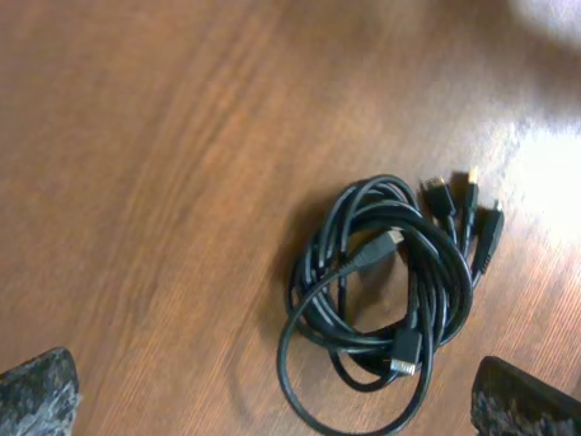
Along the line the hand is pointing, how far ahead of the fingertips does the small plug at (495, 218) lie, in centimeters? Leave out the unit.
17.3
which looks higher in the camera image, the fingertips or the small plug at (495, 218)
the small plug at (495, 218)
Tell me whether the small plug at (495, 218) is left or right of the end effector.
right
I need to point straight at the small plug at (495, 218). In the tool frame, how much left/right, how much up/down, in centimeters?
right: 13.8 and down: 3.9
